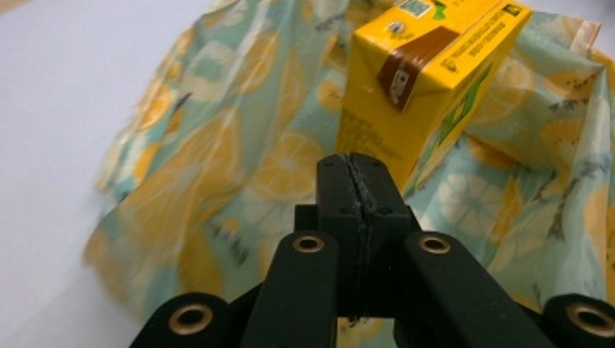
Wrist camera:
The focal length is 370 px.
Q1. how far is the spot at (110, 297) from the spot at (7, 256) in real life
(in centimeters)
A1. Just about 6 cm.

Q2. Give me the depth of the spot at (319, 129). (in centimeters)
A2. 23 cm from the camera.

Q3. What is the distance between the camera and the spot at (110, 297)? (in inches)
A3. The camera is 7 in from the spot at (110, 297).

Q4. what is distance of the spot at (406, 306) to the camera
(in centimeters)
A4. 7 cm or so.

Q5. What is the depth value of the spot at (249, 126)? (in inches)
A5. The camera is 5 in from the spot at (249, 126).

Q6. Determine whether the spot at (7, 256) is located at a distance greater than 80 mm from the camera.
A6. yes

